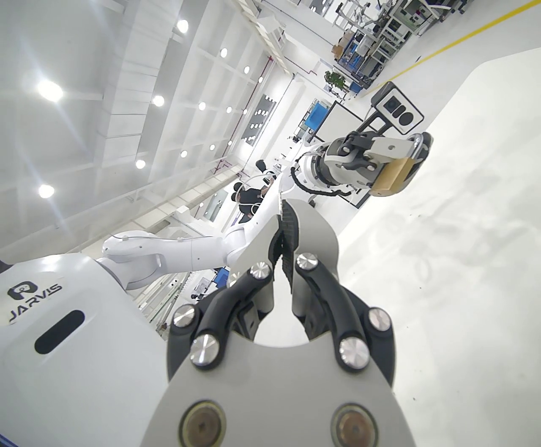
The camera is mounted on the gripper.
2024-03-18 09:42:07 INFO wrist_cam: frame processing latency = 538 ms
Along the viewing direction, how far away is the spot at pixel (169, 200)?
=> About 532 centimeters.
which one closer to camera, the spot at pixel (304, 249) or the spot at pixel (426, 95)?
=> The spot at pixel (304, 249).
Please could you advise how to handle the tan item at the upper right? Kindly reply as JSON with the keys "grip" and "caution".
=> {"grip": "Hold it gently but firmly by two opposite sides", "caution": "Support it before releasing it so that it does not drop"}
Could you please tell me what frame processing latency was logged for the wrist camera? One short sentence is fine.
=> The logged frame processing latency was 538 ms.
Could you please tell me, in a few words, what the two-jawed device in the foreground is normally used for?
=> Grasping and holding objects
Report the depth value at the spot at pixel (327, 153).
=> About 27 centimeters.
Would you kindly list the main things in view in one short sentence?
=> In view are a gripper in the foreground, a white robot body and arm marked JARVIS, another gripper by a tan block-like item, a pale surface, ceiling lights, a green plant and cluttered workbenches.
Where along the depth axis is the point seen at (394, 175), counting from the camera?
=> About 19 centimeters.
